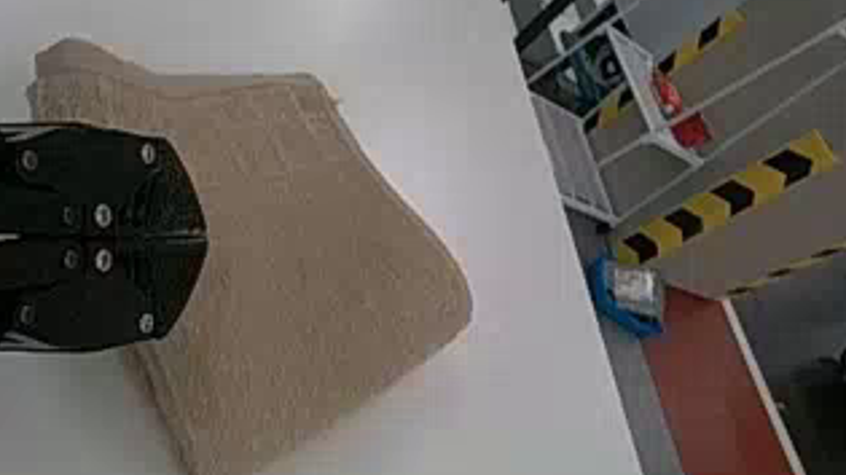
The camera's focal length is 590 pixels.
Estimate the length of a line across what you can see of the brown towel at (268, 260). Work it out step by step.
Real size ≈ 21.1 cm
Opposite edges: (175, 75), (345, 413)
Size in the image = √((345 - 175)² + (413 - 75)²) = 378 px
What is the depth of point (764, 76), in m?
2.007
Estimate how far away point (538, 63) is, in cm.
267.4
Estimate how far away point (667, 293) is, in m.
2.470
